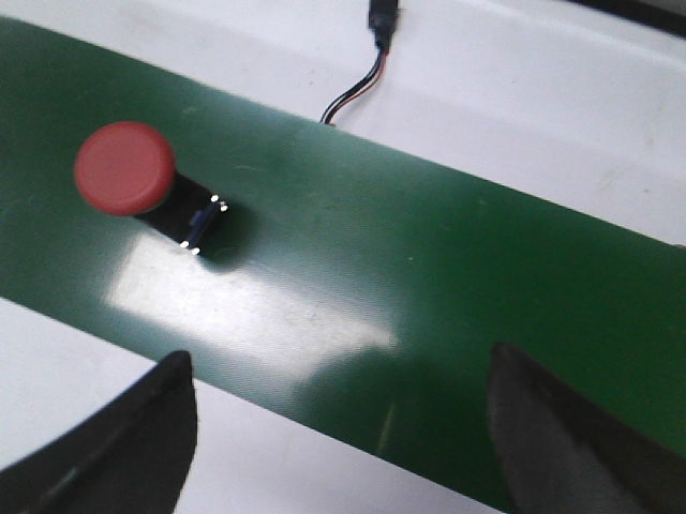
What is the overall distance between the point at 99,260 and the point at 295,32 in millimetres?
207

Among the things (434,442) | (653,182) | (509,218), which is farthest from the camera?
(653,182)

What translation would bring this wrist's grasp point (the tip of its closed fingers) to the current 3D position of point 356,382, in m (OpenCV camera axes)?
(0.005, 0.034, 0.135)

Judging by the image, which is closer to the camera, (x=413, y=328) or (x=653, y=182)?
(x=413, y=328)

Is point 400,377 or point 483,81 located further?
point 483,81

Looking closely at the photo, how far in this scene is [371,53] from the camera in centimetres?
36.4

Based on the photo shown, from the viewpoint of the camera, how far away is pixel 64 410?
0.32m

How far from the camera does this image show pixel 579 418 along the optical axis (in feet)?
0.28

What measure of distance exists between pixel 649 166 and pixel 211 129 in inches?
10.68

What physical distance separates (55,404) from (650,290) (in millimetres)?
334

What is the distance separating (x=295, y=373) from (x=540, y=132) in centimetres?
22.4

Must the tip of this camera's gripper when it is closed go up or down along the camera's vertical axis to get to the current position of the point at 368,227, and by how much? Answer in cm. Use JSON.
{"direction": "up", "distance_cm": 4.1}

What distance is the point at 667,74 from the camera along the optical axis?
1.166ft

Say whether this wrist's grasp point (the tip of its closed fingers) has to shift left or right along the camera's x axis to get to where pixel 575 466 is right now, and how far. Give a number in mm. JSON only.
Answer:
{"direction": "right", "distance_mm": 32}

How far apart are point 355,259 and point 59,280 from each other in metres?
0.15

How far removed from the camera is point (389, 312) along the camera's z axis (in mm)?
258

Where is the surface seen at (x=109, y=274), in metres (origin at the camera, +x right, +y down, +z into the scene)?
(-0.114, 0.015, 0.264)

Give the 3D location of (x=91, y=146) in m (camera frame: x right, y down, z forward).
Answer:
(-0.087, -0.035, 0.187)

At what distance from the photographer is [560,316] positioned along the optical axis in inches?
10.04

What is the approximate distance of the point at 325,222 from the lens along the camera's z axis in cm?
26.7

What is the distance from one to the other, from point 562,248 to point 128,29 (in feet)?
1.04

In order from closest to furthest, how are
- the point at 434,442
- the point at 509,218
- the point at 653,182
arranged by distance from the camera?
1. the point at 434,442
2. the point at 509,218
3. the point at 653,182

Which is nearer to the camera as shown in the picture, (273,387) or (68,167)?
(273,387)

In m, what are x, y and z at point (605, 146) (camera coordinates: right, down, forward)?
(0.171, -0.064, 0.343)

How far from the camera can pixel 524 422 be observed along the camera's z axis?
0.319 ft

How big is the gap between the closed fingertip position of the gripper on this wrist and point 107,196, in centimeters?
11.7

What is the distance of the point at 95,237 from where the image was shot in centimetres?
26.8
